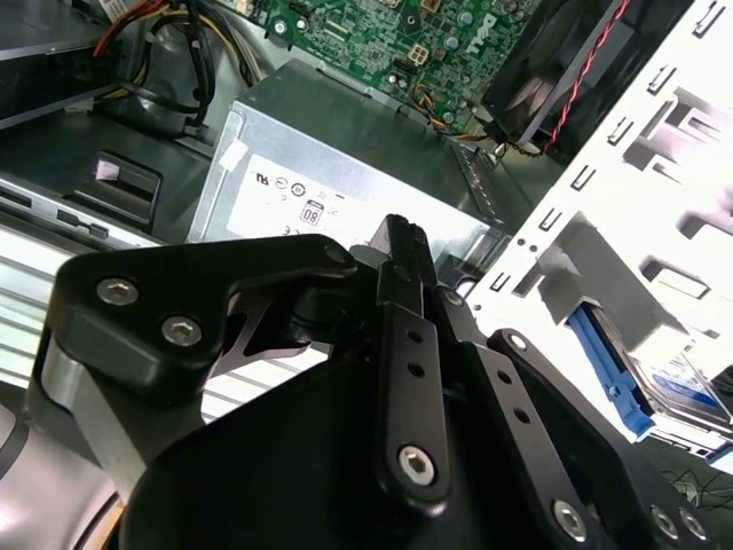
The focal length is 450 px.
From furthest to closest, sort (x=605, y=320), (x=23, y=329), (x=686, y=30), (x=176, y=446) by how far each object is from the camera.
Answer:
1. (x=605, y=320)
2. (x=23, y=329)
3. (x=686, y=30)
4. (x=176, y=446)

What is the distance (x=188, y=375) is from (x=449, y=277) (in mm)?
171

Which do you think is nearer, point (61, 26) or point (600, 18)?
point (600, 18)

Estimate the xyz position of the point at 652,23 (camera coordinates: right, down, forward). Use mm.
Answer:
(107, -93, 168)

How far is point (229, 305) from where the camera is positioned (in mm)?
88

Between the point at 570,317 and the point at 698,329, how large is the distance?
0.546 feet

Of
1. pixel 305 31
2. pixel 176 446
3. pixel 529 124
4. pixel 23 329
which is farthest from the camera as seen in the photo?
pixel 305 31

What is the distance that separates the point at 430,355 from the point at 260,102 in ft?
0.528

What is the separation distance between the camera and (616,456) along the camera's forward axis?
84 mm

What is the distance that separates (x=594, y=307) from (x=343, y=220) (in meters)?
0.263

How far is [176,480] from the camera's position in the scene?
55mm

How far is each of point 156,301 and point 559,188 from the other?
171 millimetres

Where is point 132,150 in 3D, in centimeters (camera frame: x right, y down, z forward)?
(-16.3, -8.5, 31.5)

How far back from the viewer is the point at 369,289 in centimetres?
11.8

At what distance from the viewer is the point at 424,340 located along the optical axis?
92 millimetres

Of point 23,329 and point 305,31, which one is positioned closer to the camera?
point 23,329

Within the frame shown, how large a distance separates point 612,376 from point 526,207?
171 millimetres

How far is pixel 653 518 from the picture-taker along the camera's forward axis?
0.073 meters

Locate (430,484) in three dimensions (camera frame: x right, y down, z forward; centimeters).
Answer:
(0.9, 2.8, 6.1)

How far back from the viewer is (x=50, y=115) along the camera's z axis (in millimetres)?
300

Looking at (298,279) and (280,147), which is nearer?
(298,279)

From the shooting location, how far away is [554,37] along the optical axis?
21.1 cm

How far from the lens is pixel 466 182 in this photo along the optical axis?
0.868 feet
